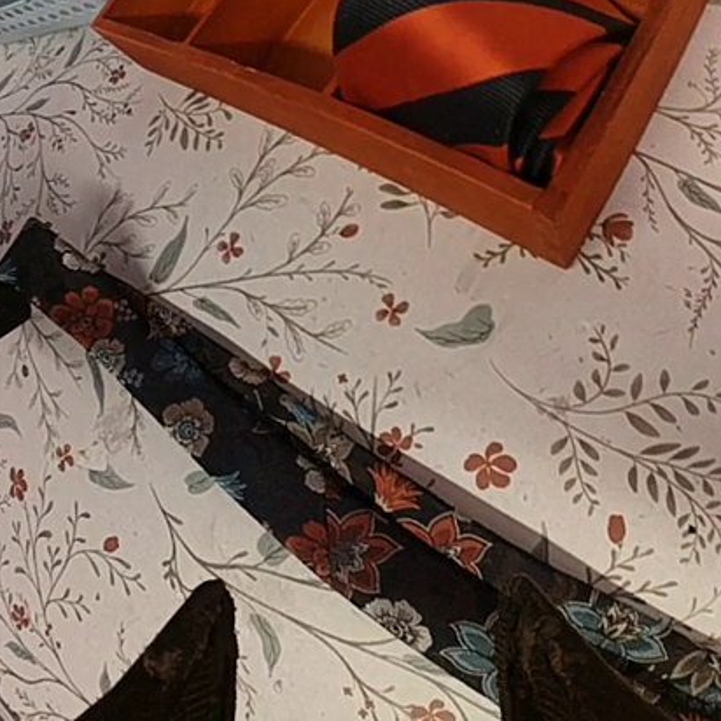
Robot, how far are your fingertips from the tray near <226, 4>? Around 0.243 m
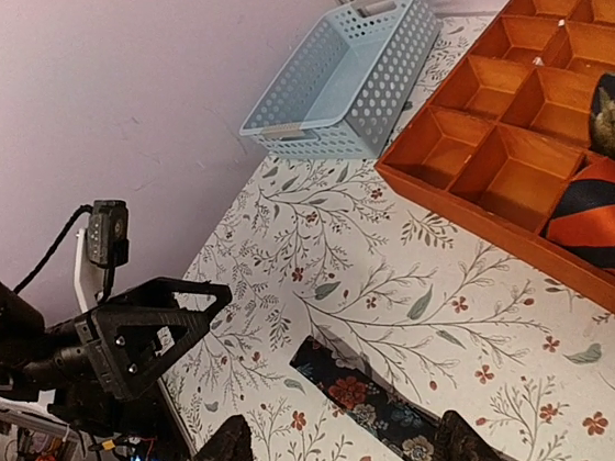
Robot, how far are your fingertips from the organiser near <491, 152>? Around 0.282 m
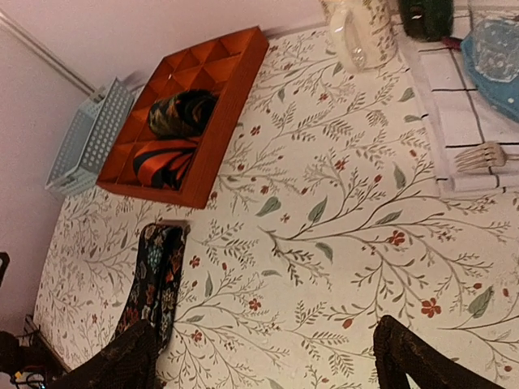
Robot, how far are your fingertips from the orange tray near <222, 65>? Around 0.450 m
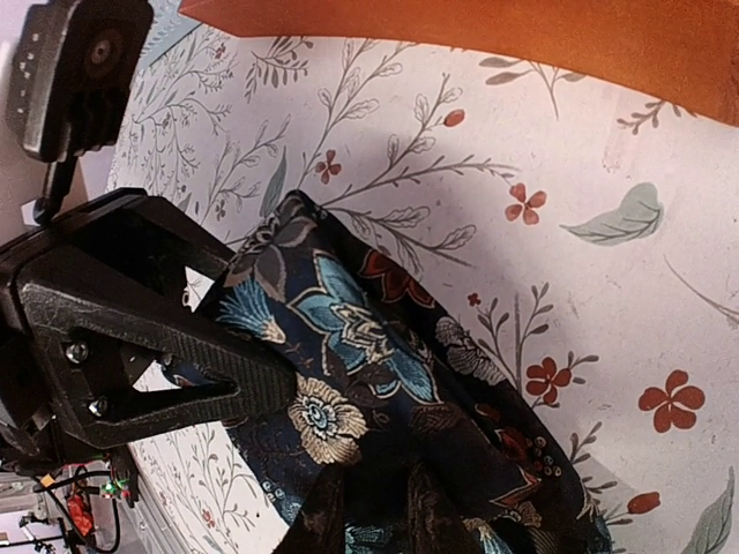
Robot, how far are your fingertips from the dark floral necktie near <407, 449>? Around 0.015 m
